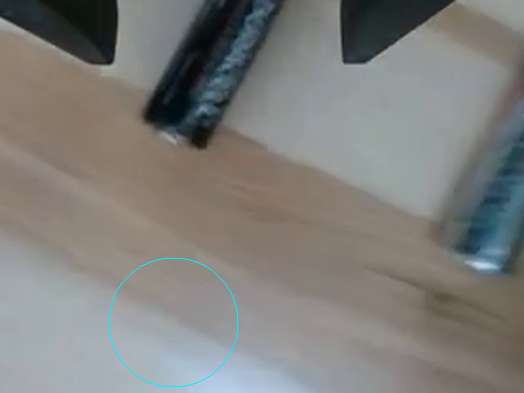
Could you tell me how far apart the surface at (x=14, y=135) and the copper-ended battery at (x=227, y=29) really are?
0.046 m
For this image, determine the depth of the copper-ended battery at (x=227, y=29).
0.112 m
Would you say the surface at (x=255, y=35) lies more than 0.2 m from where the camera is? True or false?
False
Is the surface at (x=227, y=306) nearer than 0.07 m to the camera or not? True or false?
False
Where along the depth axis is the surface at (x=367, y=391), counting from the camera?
0.120 m
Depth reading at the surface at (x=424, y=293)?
0.121 m
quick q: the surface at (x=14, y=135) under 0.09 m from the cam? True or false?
False
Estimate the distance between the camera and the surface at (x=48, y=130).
0.120 m
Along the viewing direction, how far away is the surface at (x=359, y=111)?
0.121 m
